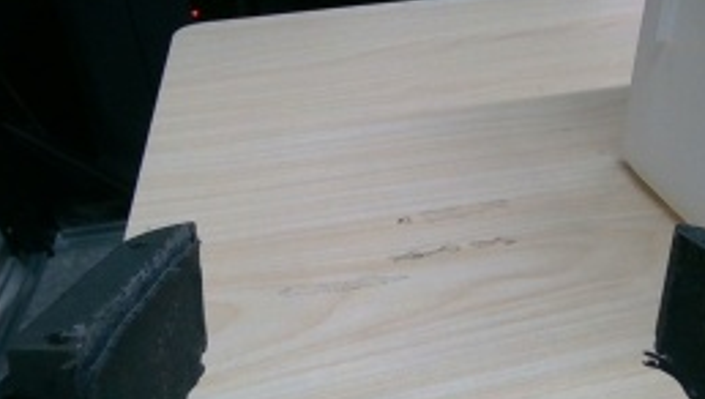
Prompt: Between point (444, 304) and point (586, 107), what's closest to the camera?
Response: point (444, 304)

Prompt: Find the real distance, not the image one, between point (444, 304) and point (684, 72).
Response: approximately 12.9 cm

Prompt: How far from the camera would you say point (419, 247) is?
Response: approximately 24.8 cm

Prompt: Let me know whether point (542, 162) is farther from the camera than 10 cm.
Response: yes

